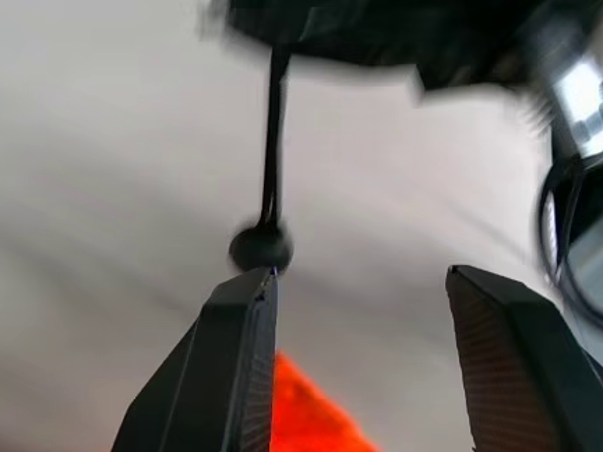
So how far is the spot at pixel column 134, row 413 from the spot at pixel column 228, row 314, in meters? 0.018m
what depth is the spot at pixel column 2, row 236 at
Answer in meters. 0.252m
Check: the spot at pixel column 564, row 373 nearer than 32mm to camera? no
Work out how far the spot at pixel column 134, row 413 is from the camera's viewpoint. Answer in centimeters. 6.4cm
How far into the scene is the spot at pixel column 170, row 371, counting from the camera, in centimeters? 6.8cm
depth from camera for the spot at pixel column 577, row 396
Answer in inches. 2.4in
